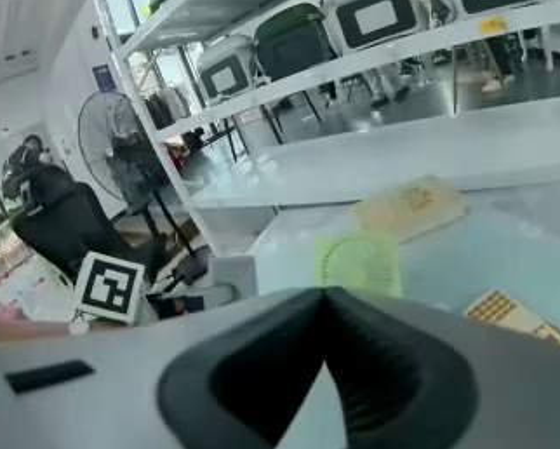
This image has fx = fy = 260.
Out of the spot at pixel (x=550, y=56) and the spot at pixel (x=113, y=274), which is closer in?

the spot at pixel (x=113, y=274)

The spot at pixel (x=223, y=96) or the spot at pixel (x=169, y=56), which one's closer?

the spot at pixel (x=223, y=96)

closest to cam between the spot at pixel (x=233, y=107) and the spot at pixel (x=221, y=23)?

the spot at pixel (x=233, y=107)

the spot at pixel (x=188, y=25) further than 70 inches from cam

no

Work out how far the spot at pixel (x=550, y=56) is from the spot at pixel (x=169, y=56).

241.7 inches

